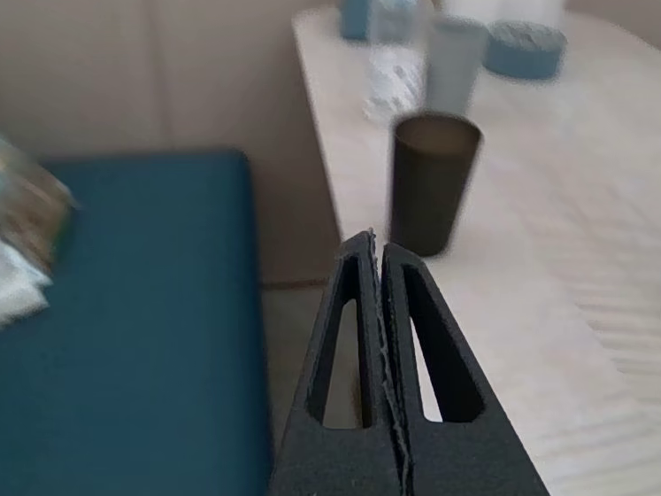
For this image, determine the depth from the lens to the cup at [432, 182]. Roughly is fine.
around 48 cm
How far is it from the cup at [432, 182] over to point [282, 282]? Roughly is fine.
around 118 cm
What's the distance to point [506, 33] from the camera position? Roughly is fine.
around 93 cm
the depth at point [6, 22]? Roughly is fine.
around 110 cm
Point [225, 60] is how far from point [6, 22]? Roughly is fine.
around 41 cm
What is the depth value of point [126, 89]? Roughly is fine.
around 122 cm
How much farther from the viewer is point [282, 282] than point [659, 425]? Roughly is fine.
around 123 cm
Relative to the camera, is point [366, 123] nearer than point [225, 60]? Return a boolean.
true
